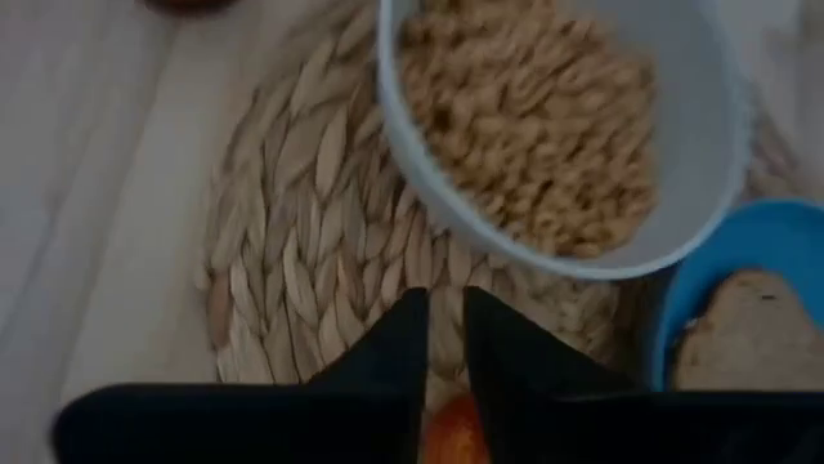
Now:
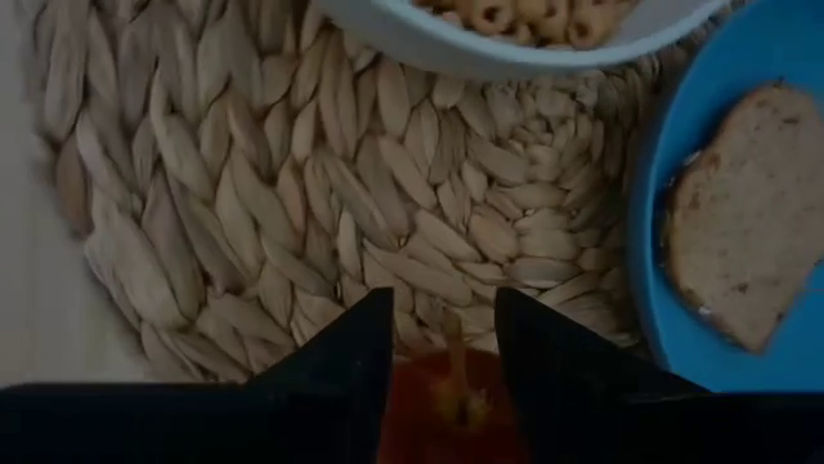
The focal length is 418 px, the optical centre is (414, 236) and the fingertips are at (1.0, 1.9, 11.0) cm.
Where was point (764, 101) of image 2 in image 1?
[745, 281]
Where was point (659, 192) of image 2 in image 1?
[665, 349]
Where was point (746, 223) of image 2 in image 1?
[740, 380]
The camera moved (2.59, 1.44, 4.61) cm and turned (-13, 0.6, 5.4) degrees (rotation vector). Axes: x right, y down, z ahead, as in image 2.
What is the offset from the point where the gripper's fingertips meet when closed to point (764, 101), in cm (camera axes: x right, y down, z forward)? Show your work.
In image 1: (745, 281)
Lens distortion: small
With the camera's turn undone = (745, 281) rotated by (13, -0.6, -5.4) degrees = (739, 155)
Disparity in y = 155 - 101 = 54 px
Pixels from centre = 155 - 236 = -81 px
Depth = (focal length * move down - pixels from centre * move ahead) / disparity = (418 * 1.44 - (-81) * 4.61) / 54 = (601.92 - (-373.41)) / 54 = 975.33 / 54 = 18.1 cm
Right of the camera ~ 15.4 cm
Down from the camera ~ -5.9 cm
From the fingertips = (right, down, depth) - fingertips = (15.4, -5.9, 18.1) - (1.0, 1.9, 11.0) = (14.4, -7.8, 7.1) cm
Between the fingers? no
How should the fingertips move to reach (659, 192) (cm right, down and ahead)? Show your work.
In image 1: (665, 349)
Lens distortion: small
With the camera's turn undone = (665, 349) rotated by (13, -0.6, -5.4) degrees = (657, 228)
Disparity in y = 228 - 192 = 36 px
Pixels from centre = 228 - 236 = -8 px
Depth = (focal length * move down - pixels from centre * move ahead) / disparity = (418 * 1.44 - (-8) * 4.61) / 36 = (601.92 - (-36.88)) / 36 = 638.8 / 36 = 17.7 cm
Right of the camera ~ 10.5 cm
Down from the camera ~ -1.9 cm
From the fingertips = (right, down, depth) - fingertips = (10.5, -1.9, 17.7) - (1.0, 1.9, 11.0) = (9.5, -3.8, 6.7) cm
Between the fingers? no
